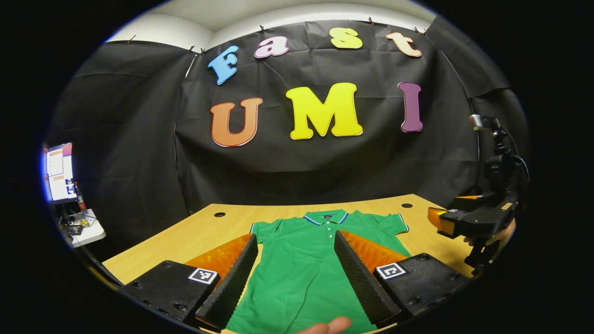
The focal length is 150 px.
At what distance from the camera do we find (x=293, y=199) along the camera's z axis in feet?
2.438

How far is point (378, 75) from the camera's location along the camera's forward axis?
592 millimetres

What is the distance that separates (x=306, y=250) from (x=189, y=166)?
856mm

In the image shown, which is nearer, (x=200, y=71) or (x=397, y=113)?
(x=397, y=113)

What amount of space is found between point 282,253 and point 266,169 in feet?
1.574

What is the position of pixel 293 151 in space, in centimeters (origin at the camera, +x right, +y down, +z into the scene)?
(-1.2, -9.9, 71.7)

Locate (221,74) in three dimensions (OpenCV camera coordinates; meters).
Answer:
(-0.509, -0.736, 0.725)

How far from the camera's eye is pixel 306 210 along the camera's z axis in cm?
62.3

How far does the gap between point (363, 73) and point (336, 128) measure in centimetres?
43.6

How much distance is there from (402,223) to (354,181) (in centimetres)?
36.2

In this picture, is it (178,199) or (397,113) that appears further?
(178,199)

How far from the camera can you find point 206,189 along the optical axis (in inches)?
30.87

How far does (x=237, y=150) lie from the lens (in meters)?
0.728

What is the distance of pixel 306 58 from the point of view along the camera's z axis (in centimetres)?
63.6

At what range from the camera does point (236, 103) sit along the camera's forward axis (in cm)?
73.5

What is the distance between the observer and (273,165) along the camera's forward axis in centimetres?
72.2

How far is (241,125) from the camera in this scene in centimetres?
73.2

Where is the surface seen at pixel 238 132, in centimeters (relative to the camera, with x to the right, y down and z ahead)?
(-30.6, -22.4, 73.2)

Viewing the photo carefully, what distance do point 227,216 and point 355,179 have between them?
2.082ft

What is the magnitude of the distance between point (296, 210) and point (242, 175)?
1.175ft
